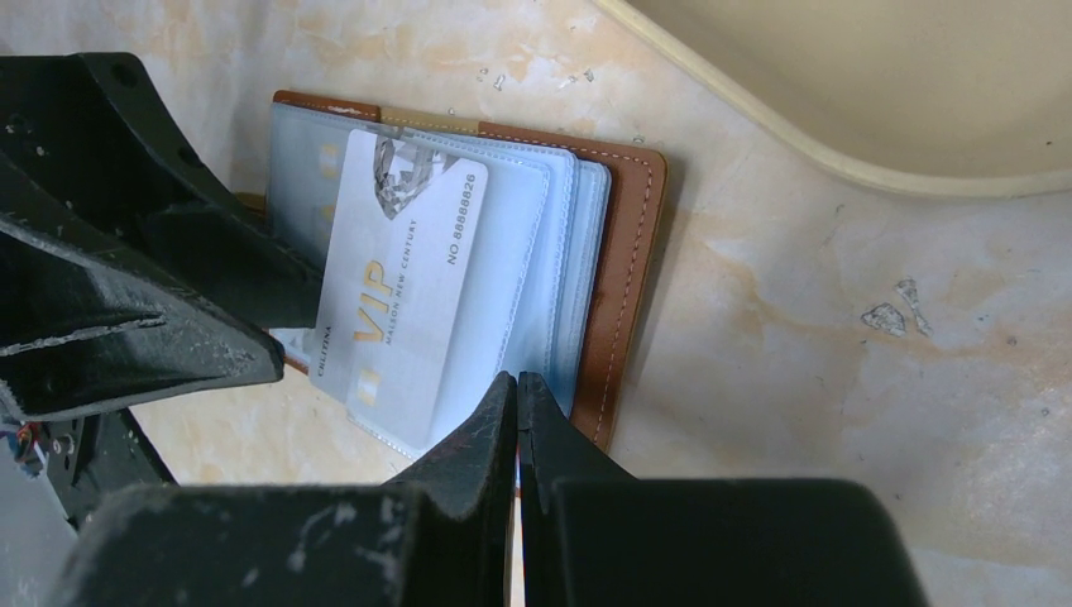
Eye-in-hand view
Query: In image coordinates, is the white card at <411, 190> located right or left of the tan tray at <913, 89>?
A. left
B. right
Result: A
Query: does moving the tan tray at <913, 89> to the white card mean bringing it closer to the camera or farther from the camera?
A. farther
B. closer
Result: A
